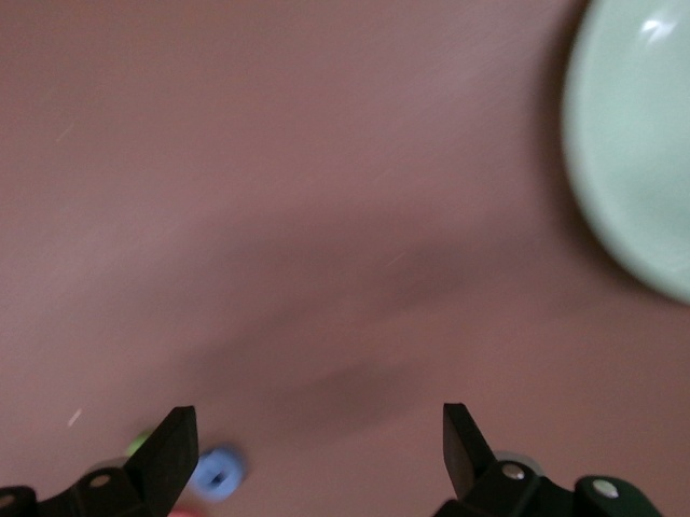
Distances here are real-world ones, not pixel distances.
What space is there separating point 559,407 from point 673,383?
63mm

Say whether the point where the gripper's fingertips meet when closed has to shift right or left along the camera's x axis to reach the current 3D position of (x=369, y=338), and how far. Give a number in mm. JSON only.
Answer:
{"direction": "right", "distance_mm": 23}

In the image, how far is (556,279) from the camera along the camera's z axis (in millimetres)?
224

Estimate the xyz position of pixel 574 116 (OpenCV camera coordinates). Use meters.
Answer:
(0.100, -0.063, 0.183)

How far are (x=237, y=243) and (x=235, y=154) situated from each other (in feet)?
0.159

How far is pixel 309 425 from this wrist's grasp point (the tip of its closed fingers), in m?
0.102

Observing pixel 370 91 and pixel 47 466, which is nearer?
pixel 370 91

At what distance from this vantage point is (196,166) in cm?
22.4

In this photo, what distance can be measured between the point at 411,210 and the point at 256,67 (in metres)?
0.108

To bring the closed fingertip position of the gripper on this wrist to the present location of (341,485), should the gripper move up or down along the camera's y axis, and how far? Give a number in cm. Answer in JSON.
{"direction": "down", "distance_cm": 8.4}

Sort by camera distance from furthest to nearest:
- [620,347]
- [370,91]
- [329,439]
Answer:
[329,439]
[620,347]
[370,91]

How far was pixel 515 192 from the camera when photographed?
0.215 m

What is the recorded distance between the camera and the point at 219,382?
0.832ft

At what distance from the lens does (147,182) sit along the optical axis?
228mm

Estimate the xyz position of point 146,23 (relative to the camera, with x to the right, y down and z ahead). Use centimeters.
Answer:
(-10.2, -12.0, 20.9)

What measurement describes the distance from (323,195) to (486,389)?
0.478ft

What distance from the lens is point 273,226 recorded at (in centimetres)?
22.9

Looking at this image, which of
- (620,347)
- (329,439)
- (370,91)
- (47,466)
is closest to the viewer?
(370,91)

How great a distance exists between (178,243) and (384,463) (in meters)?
0.182

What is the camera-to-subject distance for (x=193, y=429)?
0.147 m

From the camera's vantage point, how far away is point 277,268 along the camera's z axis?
23.4 cm

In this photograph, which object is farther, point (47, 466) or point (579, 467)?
point (47, 466)

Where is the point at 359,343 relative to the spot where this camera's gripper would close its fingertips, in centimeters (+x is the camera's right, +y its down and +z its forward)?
(1.8, -1.2, 7.7)

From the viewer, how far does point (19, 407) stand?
10.57 inches

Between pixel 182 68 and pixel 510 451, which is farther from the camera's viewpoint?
pixel 510 451

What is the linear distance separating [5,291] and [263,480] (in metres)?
0.197

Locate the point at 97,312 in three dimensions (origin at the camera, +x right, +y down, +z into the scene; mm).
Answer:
(-150, 32, 249)
